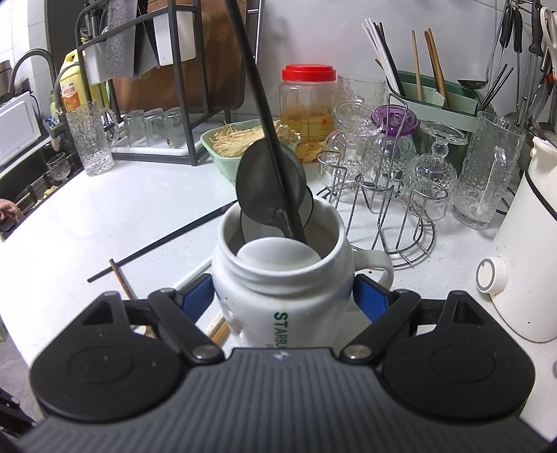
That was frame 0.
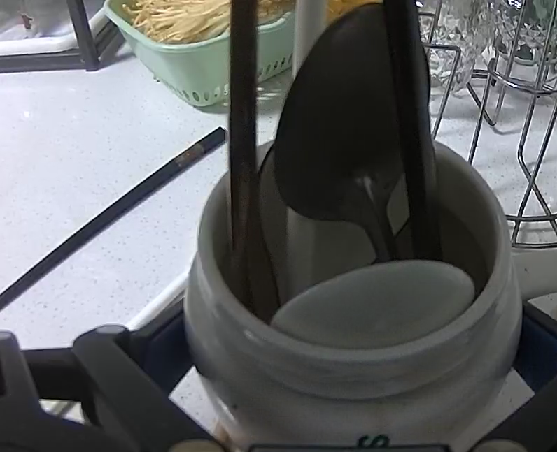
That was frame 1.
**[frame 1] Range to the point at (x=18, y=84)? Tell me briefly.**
The depth of the point at (x=18, y=84) is 40.1 cm.

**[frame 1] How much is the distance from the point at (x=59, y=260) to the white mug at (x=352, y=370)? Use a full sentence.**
Going straight from the point at (x=59, y=260) to the white mug at (x=352, y=370) covers 23.1 cm.

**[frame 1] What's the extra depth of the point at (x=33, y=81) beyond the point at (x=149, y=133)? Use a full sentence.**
The distance from the camera to the point at (x=33, y=81) minus the distance to the point at (x=149, y=133) comes out to 6.5 cm.

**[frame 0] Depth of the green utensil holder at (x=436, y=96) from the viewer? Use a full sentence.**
The camera depth at the green utensil holder at (x=436, y=96) is 31.2 cm.

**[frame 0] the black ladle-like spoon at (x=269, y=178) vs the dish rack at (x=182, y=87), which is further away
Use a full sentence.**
Comparing the dish rack at (x=182, y=87) and the black ladle-like spoon at (x=269, y=178), the more distant object is the dish rack.

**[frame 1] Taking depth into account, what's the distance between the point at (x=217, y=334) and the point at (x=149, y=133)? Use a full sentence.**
The segment joining the point at (x=217, y=334) and the point at (x=149, y=133) has a length of 26.8 cm.

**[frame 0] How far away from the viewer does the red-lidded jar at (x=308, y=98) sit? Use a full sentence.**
Along the camera's viewing axis, the red-lidded jar at (x=308, y=98) is 38.4 cm out.

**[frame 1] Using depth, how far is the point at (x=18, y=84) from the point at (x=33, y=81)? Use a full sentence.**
The distance of the point at (x=18, y=84) from the point at (x=33, y=81) is about 1.4 cm.

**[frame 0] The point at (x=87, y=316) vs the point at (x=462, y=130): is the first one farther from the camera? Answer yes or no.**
no

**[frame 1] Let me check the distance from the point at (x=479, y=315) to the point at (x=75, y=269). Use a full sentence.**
The segment joining the point at (x=479, y=315) and the point at (x=75, y=269) has a length of 23.2 cm.

